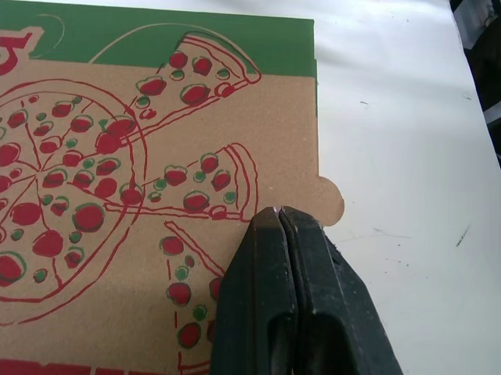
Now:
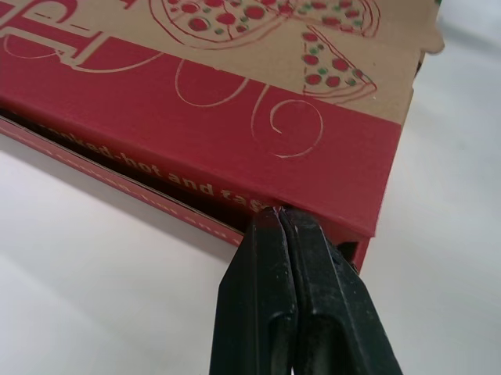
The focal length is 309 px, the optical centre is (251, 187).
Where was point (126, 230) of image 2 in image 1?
out of view
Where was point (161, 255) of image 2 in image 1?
out of view
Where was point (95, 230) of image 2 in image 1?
out of view
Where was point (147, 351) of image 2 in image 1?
out of view
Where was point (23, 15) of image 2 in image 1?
out of view
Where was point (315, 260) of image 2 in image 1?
on the gripper
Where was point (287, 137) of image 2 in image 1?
out of view
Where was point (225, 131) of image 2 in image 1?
out of view
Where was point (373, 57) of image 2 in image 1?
hidden
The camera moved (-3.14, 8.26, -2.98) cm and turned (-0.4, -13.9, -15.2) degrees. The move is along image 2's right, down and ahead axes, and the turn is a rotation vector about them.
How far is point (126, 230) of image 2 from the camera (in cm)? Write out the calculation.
Match in image 1: out of view, so can't triangulate
Estimated depth ≈ 16.5 cm
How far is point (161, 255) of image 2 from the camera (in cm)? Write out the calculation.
Match in image 1: out of view, so can't triangulate
Estimated depth ≈ 16.1 cm
